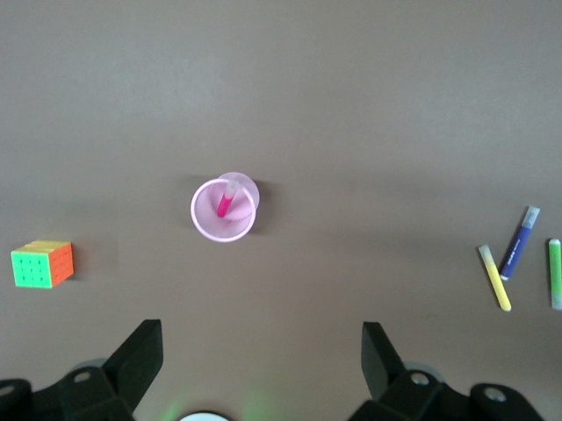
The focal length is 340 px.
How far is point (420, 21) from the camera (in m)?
0.494
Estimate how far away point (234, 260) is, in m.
0.590
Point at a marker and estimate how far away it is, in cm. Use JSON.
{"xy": [226, 204], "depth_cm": 50.9}
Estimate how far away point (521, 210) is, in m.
0.563
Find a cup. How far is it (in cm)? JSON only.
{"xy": [203, 224], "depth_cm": 49.2}
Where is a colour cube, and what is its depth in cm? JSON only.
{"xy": [43, 264], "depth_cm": 53.4}
